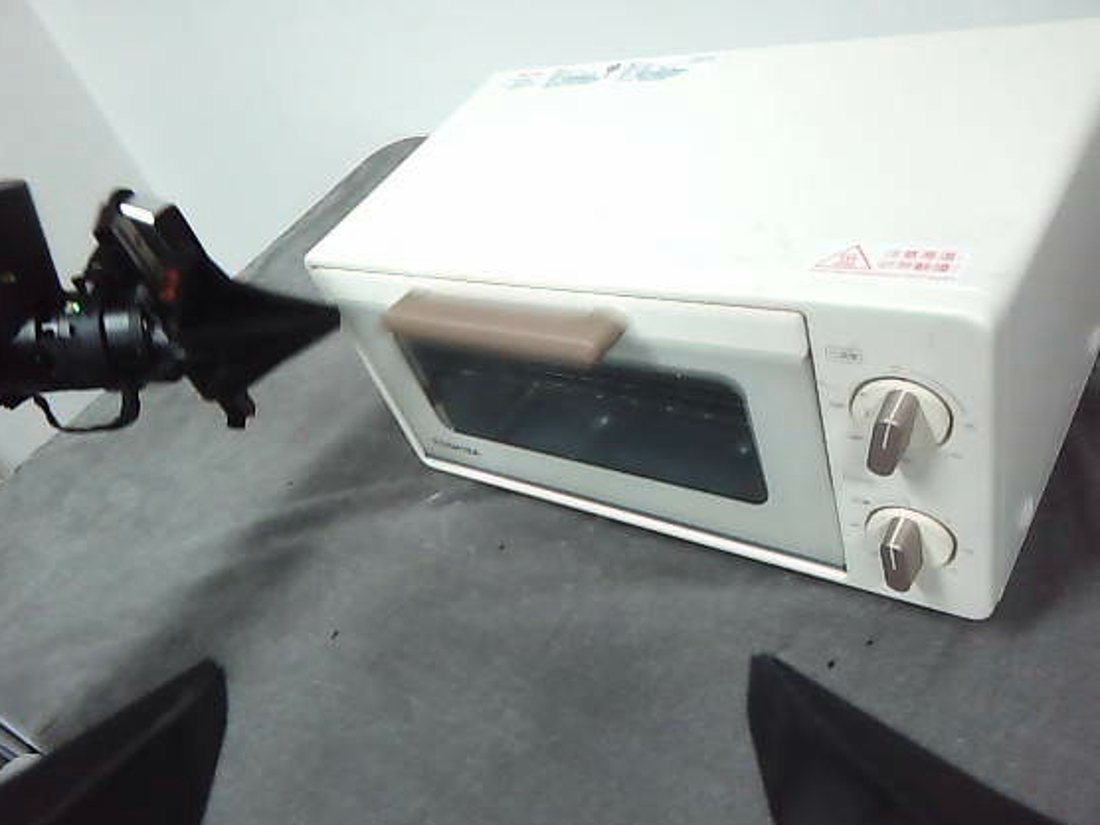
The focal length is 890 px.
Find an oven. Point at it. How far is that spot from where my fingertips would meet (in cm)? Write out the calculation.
Where the fingertips would meet: pixel (489, 686), depth ≈ 12.3 cm
Oven: pixel (723, 179), depth ≈ 41.5 cm
Forward = object depth − fingertip depth = 41.5 − 12.3 = 29.2 cm
Right of the fingertips ≈ 11.0 cm
Down from the fingertips ≈ -16.5 cm
Straight-line distance = √(forward² + right² + down²) = √(29.2² + 11.0² + (-16.5)²) = 35.3 cm
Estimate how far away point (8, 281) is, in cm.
47.5
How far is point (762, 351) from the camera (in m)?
0.366
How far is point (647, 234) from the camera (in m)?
0.404
